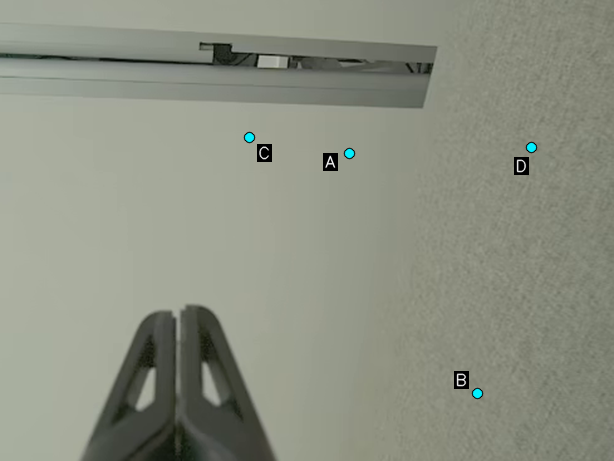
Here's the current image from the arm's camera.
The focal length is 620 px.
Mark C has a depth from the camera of 67.9 centimeters.
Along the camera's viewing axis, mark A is 70.5 centimeters out.
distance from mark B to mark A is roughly 43.6 centimeters
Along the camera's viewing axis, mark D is 26.5 centimeters out.
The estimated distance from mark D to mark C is 44.5 centimeters.
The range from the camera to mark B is 30.0 centimeters.
